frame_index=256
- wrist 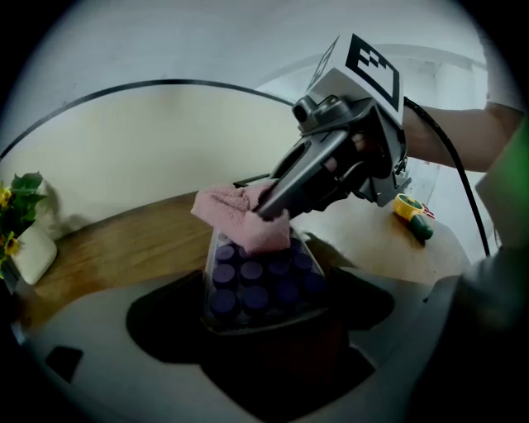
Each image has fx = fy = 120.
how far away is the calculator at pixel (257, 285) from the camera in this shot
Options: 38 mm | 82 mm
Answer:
82 mm
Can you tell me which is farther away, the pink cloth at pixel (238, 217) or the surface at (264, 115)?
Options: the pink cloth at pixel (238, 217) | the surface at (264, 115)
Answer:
the surface at (264, 115)
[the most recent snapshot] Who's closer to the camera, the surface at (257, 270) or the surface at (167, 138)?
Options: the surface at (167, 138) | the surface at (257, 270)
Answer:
the surface at (257, 270)
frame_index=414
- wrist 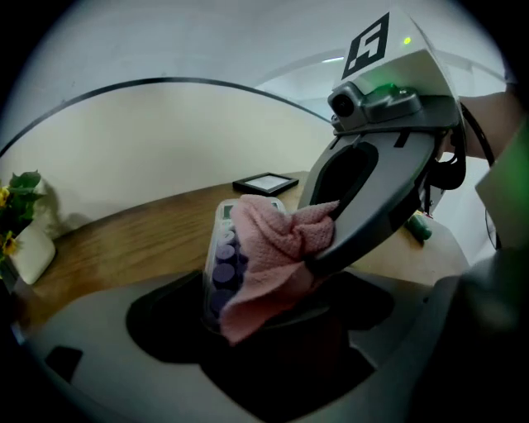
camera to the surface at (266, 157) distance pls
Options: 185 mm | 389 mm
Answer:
389 mm
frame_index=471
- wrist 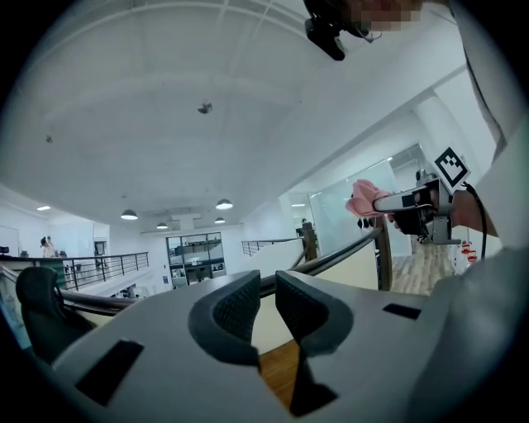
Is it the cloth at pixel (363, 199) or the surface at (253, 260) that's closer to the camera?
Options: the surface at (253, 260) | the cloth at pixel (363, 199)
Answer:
the cloth at pixel (363, 199)
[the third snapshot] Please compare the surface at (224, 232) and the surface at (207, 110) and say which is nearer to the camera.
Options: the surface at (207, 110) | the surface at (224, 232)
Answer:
the surface at (207, 110)
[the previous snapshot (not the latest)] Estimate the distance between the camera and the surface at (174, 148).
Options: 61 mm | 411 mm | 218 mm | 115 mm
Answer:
218 mm
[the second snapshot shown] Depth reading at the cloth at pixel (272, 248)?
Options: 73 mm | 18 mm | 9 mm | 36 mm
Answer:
73 mm
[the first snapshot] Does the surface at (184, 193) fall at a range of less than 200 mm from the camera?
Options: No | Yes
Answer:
No
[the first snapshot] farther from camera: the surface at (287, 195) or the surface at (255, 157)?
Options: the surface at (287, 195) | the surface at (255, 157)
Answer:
the surface at (255, 157)
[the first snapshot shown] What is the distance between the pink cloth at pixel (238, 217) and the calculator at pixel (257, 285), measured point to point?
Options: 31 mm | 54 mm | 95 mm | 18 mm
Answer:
54 mm
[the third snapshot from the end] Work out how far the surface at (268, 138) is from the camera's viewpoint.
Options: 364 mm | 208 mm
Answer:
364 mm
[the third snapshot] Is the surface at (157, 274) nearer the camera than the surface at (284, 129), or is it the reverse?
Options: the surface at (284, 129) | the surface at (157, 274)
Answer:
the surface at (284, 129)
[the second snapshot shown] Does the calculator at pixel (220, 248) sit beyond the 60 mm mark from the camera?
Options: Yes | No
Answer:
Yes
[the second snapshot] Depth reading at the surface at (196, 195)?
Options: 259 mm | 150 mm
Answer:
259 mm
